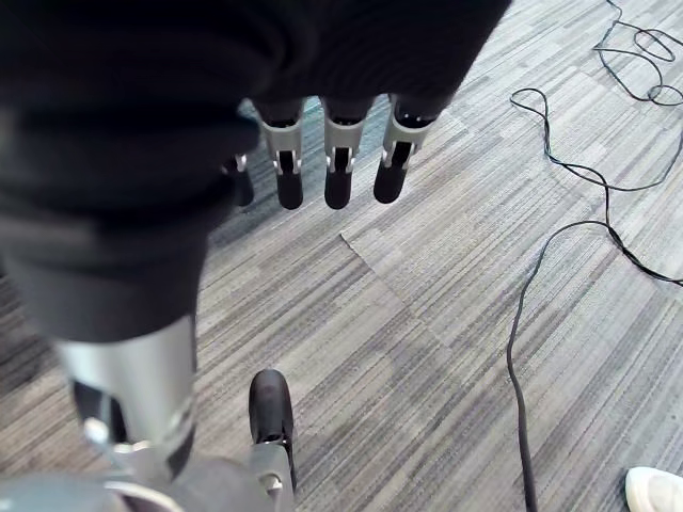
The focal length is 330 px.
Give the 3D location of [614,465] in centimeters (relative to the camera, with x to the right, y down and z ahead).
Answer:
(45.2, 30.8, 55.0)

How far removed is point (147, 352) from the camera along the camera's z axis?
0.081m

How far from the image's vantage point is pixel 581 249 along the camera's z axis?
713mm

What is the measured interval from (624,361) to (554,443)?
0.712 feet

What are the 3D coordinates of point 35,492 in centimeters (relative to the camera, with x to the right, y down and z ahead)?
(-14.6, 10.7, 16.6)

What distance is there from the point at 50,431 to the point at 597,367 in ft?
2.928

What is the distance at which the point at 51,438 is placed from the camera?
491 mm

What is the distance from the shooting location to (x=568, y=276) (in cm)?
68.3

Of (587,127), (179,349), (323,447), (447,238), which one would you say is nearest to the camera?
(179,349)

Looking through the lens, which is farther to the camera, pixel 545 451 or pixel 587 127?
pixel 587 127

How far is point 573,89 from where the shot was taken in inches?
36.64

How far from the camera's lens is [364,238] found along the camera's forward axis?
2.214ft

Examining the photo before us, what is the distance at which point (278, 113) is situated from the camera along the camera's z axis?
0.463 feet

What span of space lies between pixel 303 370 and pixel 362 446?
14.9cm

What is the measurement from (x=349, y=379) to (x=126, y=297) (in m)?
0.530

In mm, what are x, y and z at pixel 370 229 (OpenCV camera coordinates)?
(75, -92, 683)

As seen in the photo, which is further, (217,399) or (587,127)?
(587,127)

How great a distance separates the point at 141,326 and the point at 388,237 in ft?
2.061

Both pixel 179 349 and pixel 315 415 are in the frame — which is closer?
pixel 179 349

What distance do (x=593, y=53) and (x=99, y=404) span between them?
4.660 ft

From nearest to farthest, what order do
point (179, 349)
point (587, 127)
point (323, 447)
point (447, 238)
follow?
point (179, 349) → point (323, 447) → point (447, 238) → point (587, 127)

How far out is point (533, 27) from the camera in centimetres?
104.2

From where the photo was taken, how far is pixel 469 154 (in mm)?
788
